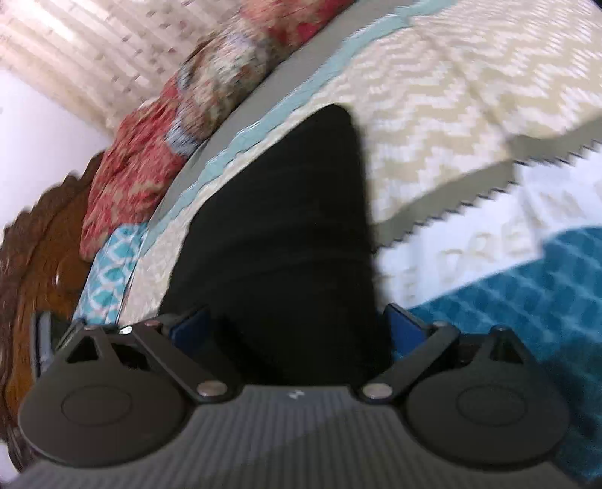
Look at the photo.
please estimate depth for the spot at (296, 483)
3.2 cm
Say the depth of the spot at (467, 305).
10.6 cm
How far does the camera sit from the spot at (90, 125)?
124.4 cm
